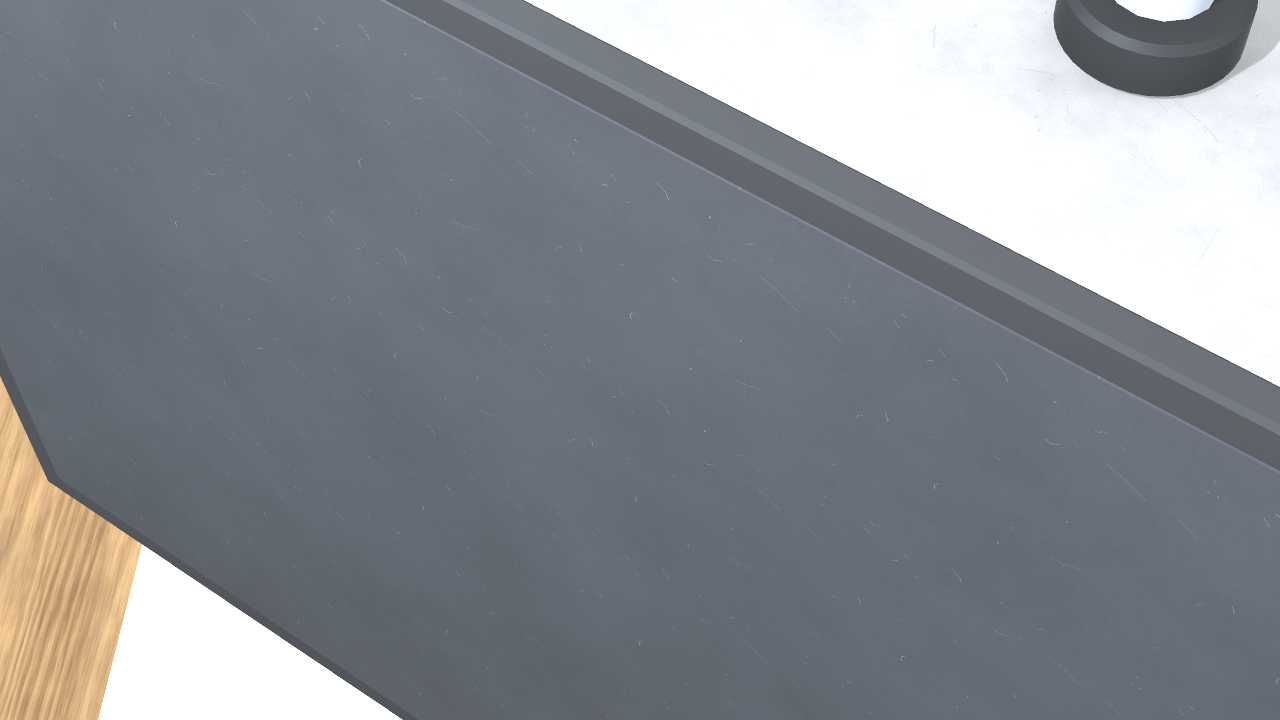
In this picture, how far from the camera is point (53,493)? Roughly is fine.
About 1.65 m.
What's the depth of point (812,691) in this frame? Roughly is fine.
About 0.47 m.
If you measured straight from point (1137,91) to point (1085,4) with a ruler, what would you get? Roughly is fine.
About 0.05 m.
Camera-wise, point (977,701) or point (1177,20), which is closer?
Point (977,701).
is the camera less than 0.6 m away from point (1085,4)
No.
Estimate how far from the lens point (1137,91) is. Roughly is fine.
About 1.01 m.
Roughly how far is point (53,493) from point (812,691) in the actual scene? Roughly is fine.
About 1.27 m.
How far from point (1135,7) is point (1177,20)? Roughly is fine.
About 0.02 m.
